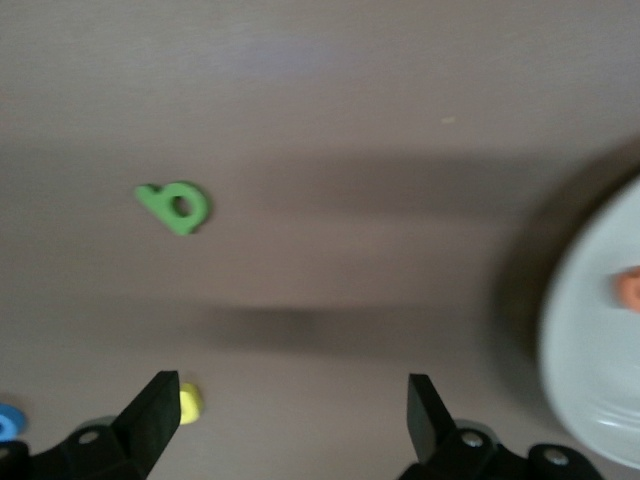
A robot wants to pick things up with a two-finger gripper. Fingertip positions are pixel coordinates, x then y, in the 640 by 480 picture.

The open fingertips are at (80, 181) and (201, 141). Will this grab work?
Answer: No

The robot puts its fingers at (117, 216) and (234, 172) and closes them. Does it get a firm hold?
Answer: Yes

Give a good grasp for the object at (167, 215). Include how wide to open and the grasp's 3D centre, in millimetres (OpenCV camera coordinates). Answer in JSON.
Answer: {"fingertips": [[150, 228], [207, 165]], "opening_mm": 47, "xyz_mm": [-74, -22, 198]}

